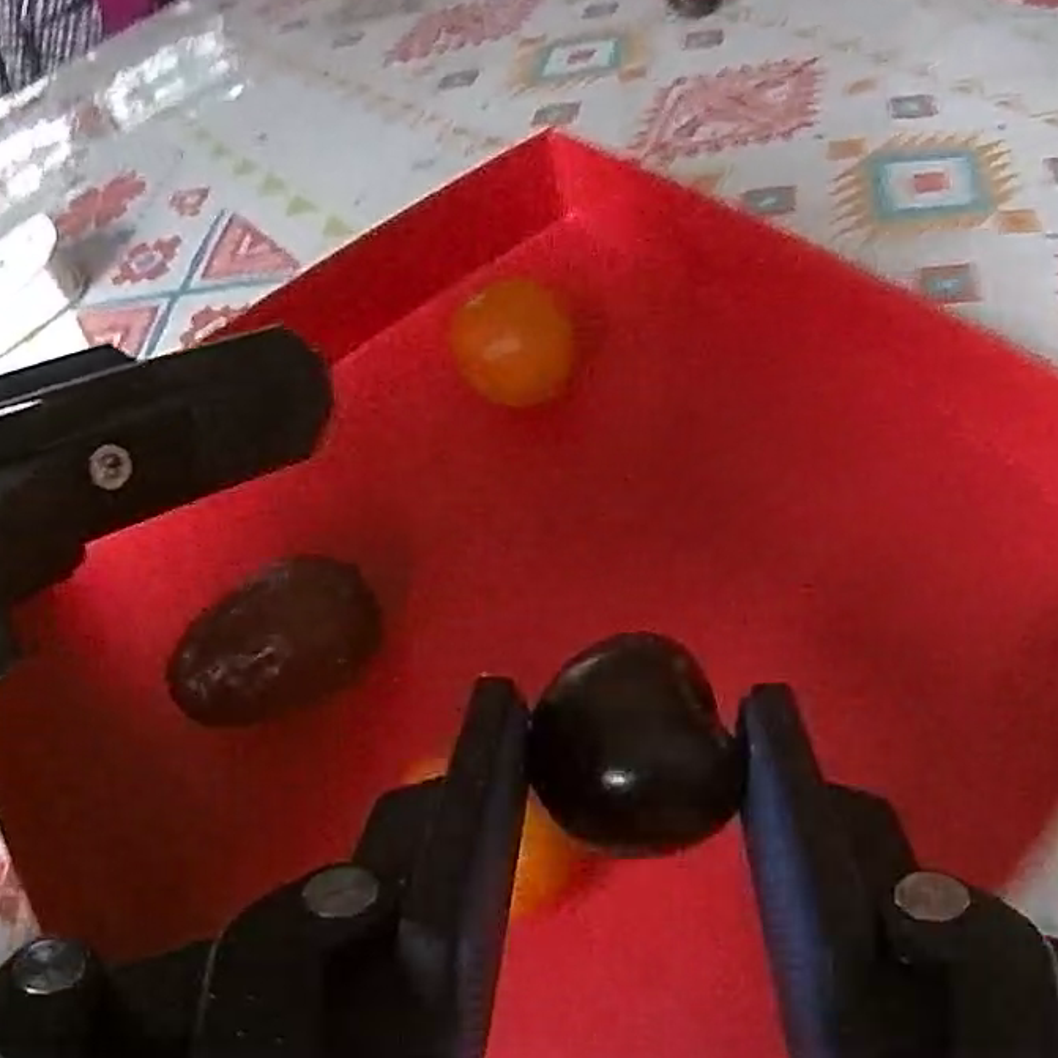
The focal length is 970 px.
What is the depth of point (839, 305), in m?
0.237
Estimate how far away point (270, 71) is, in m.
0.473
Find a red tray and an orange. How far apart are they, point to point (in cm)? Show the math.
Red tray: at (790, 470), depth ≈ 23.1 cm
Orange: at (510, 342), depth ≈ 24.2 cm
Offset across the image ≈ 7.6 cm
Depth offset = 24.2 − 23.1 = 1.1 cm
Total distance = √(offset across the image² + depth offset²) = √(7.6² + 1.1²) = 7.7 cm
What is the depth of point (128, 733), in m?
0.204
